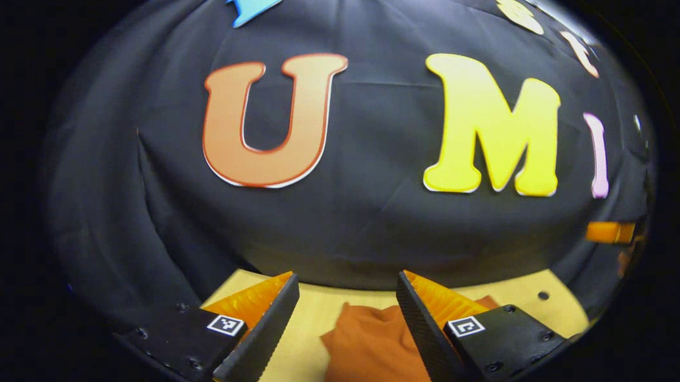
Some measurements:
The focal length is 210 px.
Between point (322, 264) and point (225, 155), the one more in the foreground is point (225, 155).
Between point (360, 275) and point (418, 257), the one more in the foreground is point (418, 257).
Between point (183, 257) and point (364, 235), the one more in the foreground is point (364, 235).
The photo places point (177, 191) at a depth of 0.417 meters.
Point (183, 257) and point (360, 275) are 0.533 meters apart.
Point (322, 264) and point (225, 155) are 0.351 meters apart.
Taking depth into account, point (177, 191) and point (418, 257) are 0.615 meters apart.
